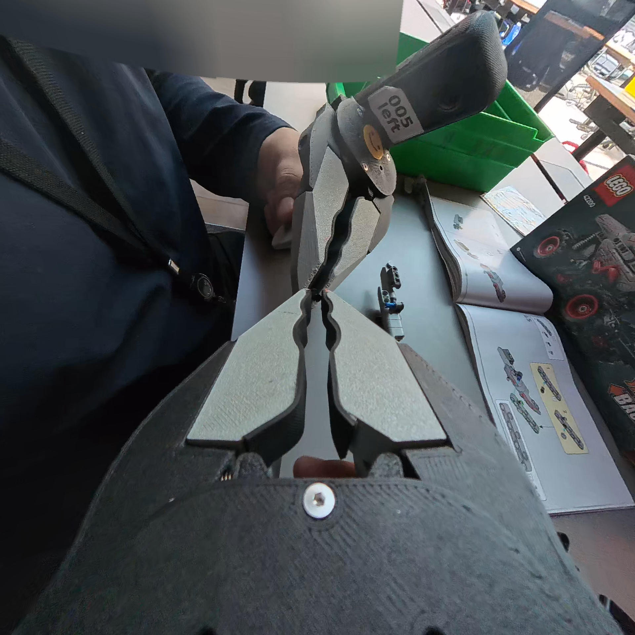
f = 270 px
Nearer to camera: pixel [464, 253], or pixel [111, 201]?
Pixel [111, 201], by the look of it.
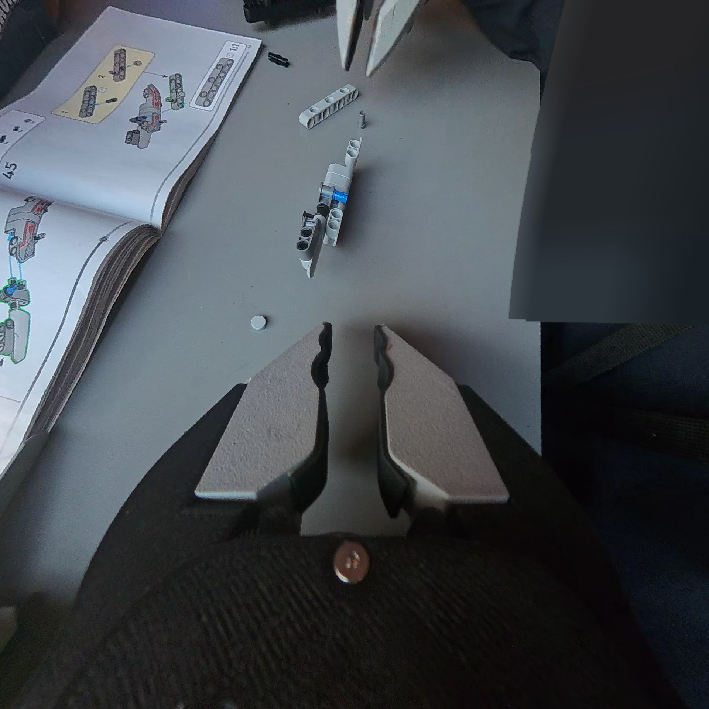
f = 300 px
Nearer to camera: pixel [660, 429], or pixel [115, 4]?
Pixel [660, 429], by the look of it.
